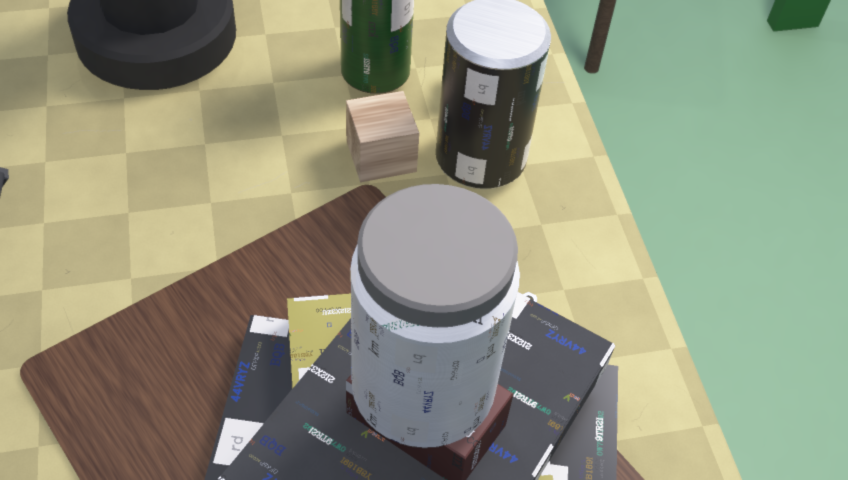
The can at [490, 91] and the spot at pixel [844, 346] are 1130 millimeters apart.
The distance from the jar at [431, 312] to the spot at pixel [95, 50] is 445 millimeters.
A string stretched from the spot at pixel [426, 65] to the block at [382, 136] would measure 127 millimeters.
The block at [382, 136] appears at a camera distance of 688 millimeters.
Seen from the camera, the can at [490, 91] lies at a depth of 639 millimeters.
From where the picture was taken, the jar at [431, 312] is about 401 millimeters away.
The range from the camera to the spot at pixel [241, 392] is 595 millimeters.
